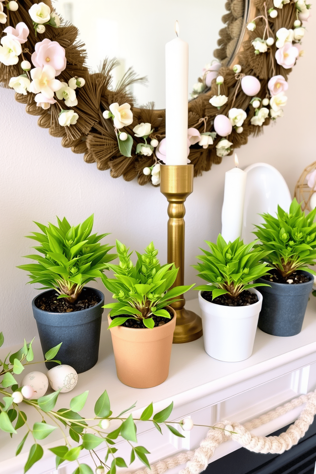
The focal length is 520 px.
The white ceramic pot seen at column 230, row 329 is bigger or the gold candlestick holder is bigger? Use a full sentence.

When sizing up the white ceramic pot seen at column 230, row 329 and the gold candlestick holder, the larger one is the gold candlestick holder.

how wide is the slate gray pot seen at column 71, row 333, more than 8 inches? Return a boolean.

False

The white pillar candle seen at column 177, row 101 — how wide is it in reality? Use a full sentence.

Width-wise, the white pillar candle seen at column 177, row 101 comes in at 1.3 inches.

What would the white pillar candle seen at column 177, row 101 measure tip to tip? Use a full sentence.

Along its longest axis, the white pillar candle seen at column 177, row 101 measures 8.6 inches.

